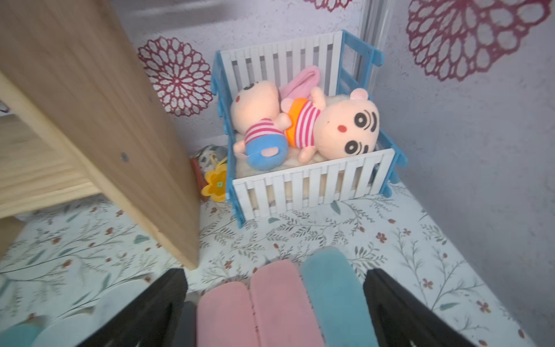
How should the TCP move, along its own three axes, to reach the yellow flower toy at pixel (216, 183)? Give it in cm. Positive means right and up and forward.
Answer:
[-12.3, -11.1, 28.0]
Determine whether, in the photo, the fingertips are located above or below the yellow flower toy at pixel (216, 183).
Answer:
below
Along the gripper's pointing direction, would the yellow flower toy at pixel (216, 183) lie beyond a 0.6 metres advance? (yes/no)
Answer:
no
